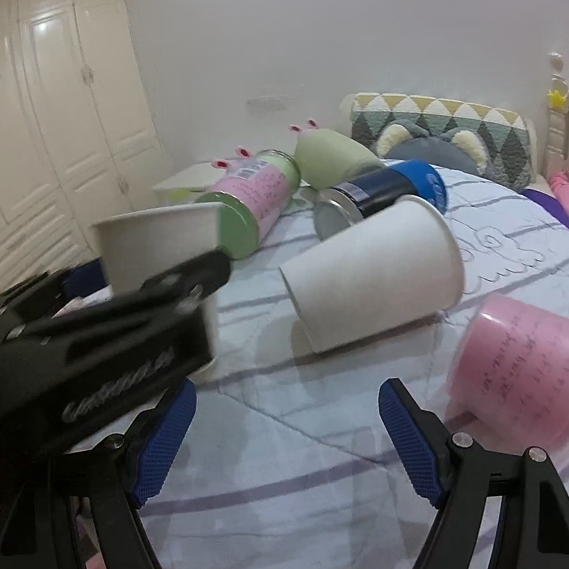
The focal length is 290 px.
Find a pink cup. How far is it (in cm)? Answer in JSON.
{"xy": [530, 370], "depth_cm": 7.6}
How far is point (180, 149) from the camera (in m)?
1.607
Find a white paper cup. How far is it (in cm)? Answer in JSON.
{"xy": [390, 271], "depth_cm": 12.9}
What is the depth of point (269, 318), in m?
0.186
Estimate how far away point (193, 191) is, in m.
1.186
